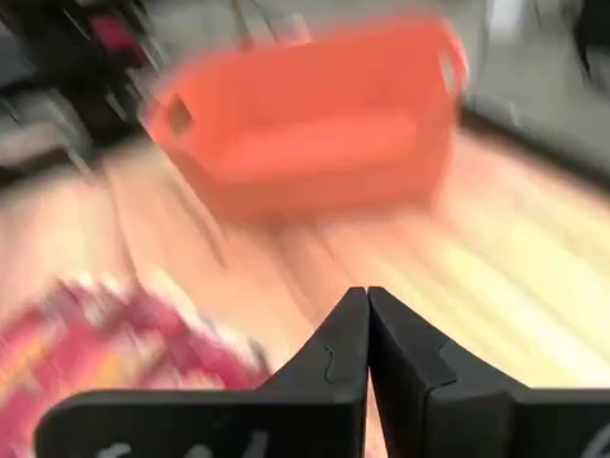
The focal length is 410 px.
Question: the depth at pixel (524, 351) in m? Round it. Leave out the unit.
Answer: 0.26

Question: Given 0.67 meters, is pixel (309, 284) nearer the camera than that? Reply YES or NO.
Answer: YES

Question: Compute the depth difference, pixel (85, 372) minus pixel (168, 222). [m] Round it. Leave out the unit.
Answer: -0.17

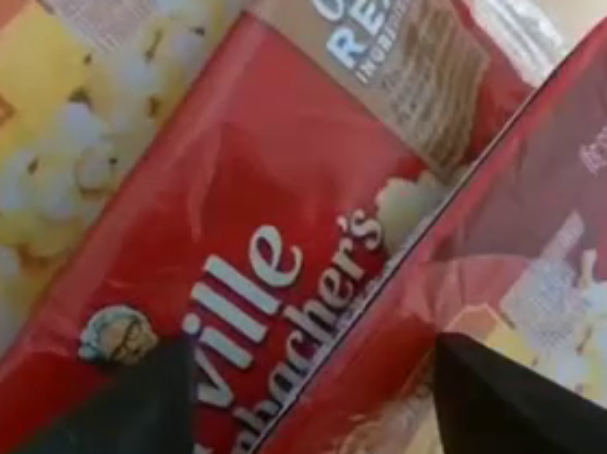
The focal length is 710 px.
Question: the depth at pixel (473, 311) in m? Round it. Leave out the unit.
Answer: 0.11

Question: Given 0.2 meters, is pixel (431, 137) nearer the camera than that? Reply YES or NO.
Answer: YES

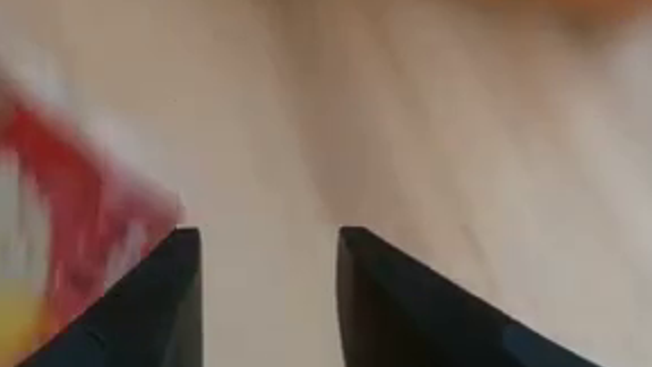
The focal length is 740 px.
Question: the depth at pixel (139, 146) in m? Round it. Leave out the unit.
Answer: 0.23

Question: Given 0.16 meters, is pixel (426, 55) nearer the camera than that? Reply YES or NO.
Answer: NO

